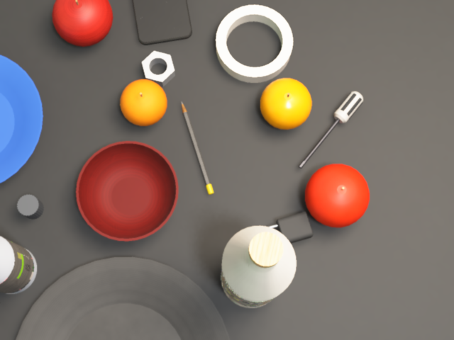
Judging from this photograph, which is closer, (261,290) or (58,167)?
(261,290)

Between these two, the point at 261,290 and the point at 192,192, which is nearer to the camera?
the point at 261,290

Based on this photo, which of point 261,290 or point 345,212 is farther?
point 345,212

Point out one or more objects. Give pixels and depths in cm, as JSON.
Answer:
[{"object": "cap", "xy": [30, 207], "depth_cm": 94.0}, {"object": "nut", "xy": [157, 59], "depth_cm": 100.3}]

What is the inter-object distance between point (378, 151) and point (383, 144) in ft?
0.042

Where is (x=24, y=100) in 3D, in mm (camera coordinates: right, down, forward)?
(-265, -90, 988)

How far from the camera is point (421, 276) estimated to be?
957 millimetres

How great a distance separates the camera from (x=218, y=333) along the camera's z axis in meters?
0.922

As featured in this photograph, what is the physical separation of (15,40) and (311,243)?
480mm

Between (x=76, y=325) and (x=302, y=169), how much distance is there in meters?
0.347

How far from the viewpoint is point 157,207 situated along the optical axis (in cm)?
96.4

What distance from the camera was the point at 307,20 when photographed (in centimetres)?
103.3

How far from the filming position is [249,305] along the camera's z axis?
0.887 m

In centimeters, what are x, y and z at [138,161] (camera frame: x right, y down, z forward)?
(-11.4, -1.0, 97.2)

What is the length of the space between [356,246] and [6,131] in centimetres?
47.8

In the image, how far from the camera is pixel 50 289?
930mm

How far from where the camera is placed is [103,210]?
3.157ft

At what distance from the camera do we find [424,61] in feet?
3.352
